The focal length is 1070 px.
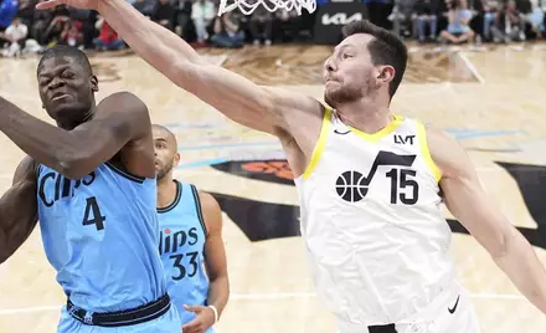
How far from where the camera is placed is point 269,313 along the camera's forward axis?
313 inches

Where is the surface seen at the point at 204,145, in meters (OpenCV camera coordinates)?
(-0.86, -0.26, 13.45)

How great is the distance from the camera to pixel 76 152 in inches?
137

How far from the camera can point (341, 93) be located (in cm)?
396

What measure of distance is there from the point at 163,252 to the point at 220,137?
9.03m

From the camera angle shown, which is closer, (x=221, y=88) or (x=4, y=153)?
(x=221, y=88)

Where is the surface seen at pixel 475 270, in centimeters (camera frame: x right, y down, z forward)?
(167, 85, 886)

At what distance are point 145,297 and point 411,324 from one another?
3.18 feet

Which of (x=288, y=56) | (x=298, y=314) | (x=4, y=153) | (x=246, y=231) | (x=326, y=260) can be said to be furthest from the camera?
(x=288, y=56)

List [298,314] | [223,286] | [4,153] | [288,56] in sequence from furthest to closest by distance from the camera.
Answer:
[288,56]
[4,153]
[298,314]
[223,286]

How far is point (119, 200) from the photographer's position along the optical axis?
386 centimetres

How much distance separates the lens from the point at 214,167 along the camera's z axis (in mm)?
12311

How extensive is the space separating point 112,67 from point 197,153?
7671 millimetres

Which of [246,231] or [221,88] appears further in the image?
[246,231]

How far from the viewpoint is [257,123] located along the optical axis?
3.97 m

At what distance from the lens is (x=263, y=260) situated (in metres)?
9.16

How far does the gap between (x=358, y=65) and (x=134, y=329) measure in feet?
4.16

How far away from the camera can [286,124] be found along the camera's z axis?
12.9 ft

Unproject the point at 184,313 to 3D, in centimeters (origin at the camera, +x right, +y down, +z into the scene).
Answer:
(-42, 70, 511)

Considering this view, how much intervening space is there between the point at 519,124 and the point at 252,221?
578 cm

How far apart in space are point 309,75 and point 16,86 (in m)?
5.02

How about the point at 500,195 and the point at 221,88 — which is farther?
the point at 500,195

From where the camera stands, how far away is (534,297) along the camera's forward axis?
394cm
